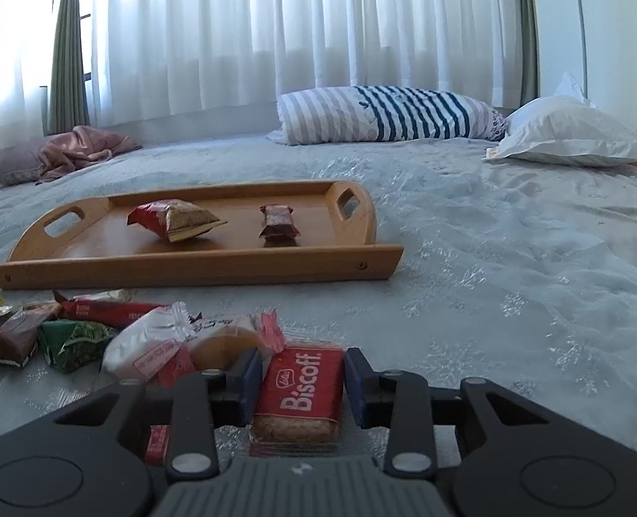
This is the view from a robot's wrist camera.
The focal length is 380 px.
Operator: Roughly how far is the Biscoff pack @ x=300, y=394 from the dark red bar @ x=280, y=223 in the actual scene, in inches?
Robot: Roughly 9.3 inches
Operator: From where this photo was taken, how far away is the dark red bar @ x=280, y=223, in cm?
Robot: Roughly 34.4 centimeters
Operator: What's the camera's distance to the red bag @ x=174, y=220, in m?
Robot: Roughly 0.319 meters
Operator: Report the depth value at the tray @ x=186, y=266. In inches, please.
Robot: Roughly 10.6 inches
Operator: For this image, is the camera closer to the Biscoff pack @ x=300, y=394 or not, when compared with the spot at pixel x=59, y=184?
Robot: Yep
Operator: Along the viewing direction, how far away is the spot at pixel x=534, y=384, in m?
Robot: Roughly 0.155 meters
